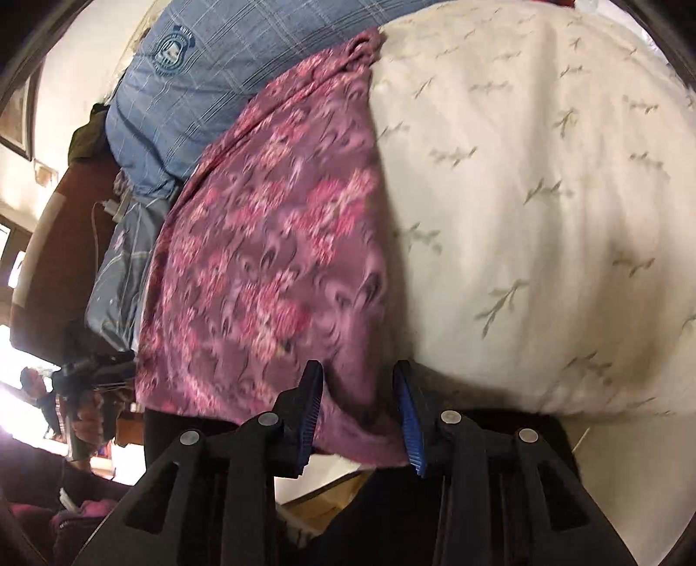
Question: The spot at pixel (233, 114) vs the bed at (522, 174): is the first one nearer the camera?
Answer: no

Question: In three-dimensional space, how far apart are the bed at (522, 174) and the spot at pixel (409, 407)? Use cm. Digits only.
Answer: 11.9

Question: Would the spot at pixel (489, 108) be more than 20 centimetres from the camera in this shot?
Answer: no

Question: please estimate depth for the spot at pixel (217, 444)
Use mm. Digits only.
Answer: 67

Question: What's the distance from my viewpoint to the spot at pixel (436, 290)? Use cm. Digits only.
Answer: 11.2

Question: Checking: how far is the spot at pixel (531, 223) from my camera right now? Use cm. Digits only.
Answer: 9.3

